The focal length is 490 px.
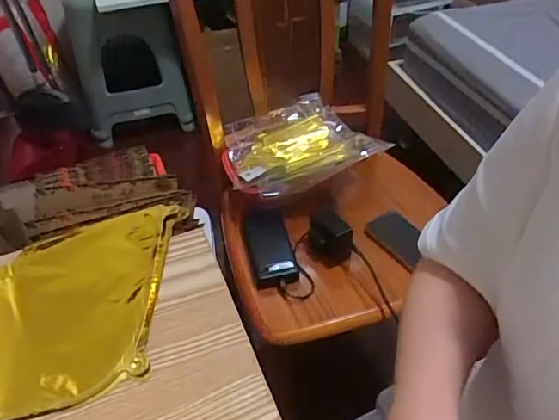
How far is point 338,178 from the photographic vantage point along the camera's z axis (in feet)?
2.989

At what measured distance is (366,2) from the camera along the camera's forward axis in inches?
94.68

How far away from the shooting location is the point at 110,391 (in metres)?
0.348

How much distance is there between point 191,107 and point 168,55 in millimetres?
287

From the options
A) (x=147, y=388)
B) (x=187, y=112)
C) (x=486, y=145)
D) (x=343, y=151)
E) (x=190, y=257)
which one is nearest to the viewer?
(x=147, y=388)

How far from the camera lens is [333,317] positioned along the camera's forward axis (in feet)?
2.603

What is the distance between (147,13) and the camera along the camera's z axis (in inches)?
60.55

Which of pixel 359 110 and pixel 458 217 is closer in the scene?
pixel 458 217

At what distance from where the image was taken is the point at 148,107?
1908 mm

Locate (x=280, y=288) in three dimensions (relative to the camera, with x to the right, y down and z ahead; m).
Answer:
(0.002, 0.130, 0.814)

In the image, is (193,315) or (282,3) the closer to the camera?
(193,315)

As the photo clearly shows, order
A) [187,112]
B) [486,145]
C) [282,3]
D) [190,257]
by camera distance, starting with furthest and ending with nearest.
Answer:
[187,112] → [486,145] → [282,3] → [190,257]

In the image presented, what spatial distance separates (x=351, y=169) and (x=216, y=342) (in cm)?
60.6

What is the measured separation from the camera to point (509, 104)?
4.851 feet

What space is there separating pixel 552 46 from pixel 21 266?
183.0cm

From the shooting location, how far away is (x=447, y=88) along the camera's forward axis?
4.779 ft

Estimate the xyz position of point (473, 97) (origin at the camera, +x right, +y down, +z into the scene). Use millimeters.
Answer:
(582, -337, 1470)

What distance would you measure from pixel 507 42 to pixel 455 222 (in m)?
1.598

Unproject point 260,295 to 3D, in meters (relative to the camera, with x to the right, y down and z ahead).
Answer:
(-0.031, 0.140, 0.802)

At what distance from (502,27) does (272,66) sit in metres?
1.015

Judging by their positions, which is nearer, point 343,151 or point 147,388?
point 147,388

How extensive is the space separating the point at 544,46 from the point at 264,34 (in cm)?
112.0

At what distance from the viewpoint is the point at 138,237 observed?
1.452ft
